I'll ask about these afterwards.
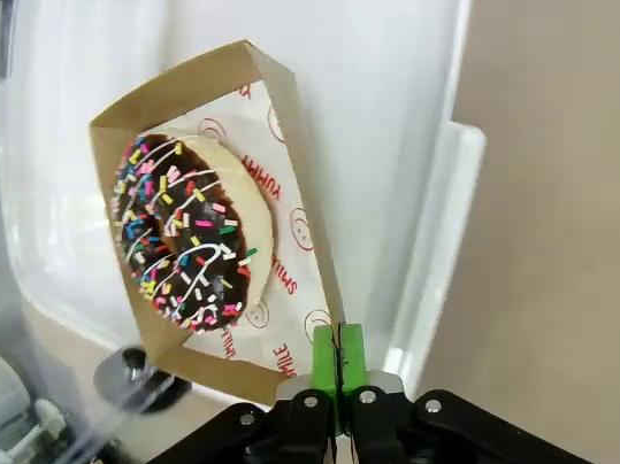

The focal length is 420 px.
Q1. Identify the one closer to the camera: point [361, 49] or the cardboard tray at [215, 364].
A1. point [361, 49]

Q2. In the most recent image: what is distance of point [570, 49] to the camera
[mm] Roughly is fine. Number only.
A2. 148

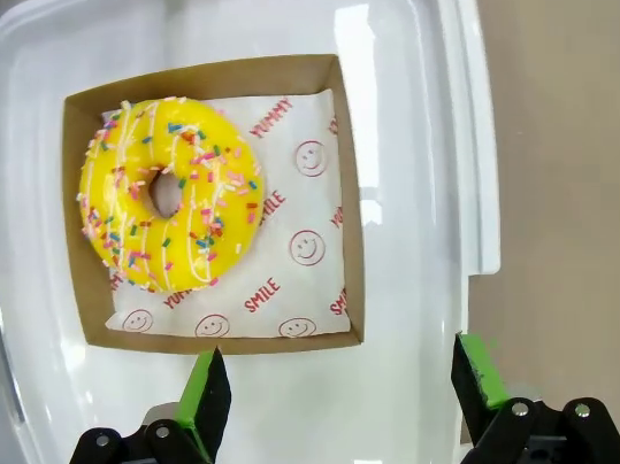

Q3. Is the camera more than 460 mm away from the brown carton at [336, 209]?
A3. No.

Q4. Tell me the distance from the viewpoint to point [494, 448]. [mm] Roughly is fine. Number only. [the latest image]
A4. 77

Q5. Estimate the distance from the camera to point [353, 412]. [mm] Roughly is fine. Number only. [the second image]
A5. 215

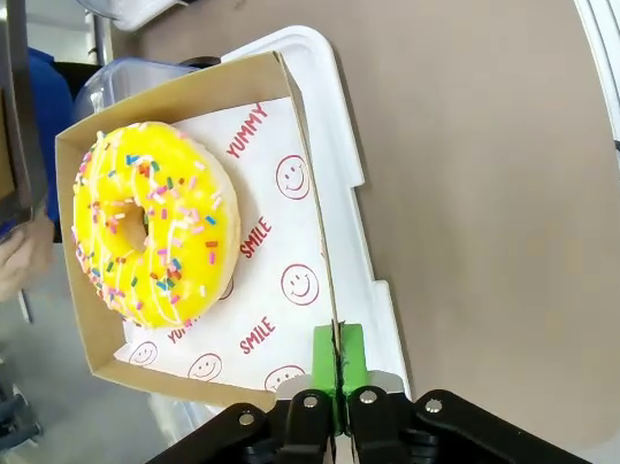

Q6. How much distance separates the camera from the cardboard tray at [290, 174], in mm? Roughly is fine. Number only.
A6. 170

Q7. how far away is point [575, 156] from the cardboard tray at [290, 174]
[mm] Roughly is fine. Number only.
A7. 308

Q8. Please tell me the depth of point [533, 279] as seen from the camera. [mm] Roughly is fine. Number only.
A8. 370

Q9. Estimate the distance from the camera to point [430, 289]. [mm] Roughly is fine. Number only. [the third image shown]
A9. 416

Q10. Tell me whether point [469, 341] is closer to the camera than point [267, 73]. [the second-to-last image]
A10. Yes.

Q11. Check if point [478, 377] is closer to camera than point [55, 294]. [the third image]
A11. Yes.

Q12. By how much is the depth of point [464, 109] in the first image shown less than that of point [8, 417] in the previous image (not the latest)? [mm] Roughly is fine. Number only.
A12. 48

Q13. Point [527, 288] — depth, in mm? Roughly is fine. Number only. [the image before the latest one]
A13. 208

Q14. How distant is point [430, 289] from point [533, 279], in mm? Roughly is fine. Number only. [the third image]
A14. 108

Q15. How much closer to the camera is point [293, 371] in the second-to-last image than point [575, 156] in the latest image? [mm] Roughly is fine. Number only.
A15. 116

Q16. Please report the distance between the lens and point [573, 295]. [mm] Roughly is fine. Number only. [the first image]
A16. 184

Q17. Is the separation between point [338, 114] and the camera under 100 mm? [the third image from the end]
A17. No.

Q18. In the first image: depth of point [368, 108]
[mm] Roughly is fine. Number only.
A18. 179

